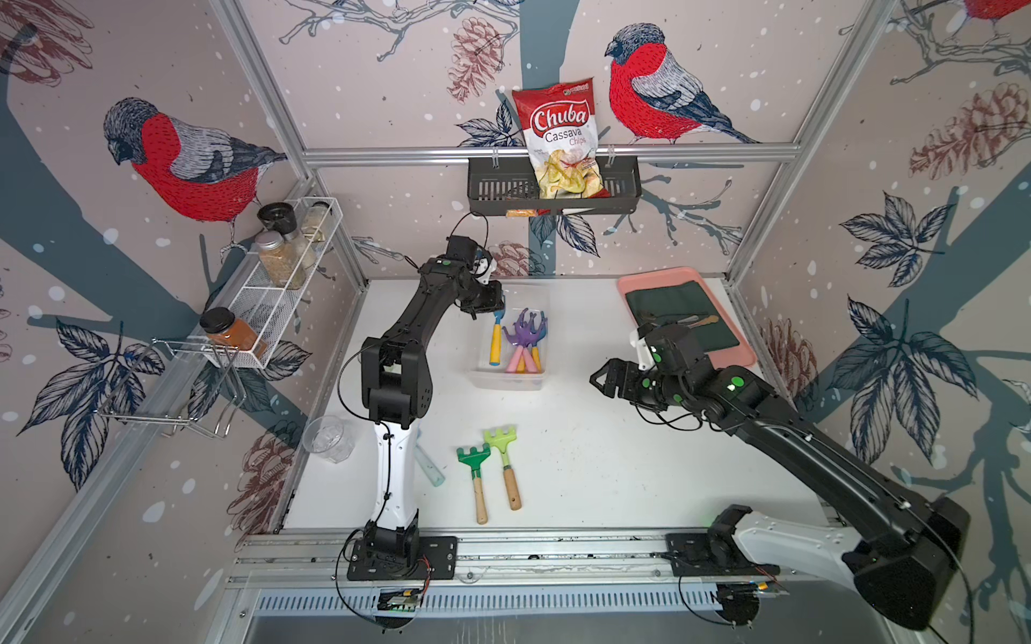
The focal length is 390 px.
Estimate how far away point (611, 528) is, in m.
0.783
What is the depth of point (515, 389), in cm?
99.2
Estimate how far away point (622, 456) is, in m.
0.876
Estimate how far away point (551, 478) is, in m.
0.846
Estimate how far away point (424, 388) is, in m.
0.606
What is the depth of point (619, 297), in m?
1.184
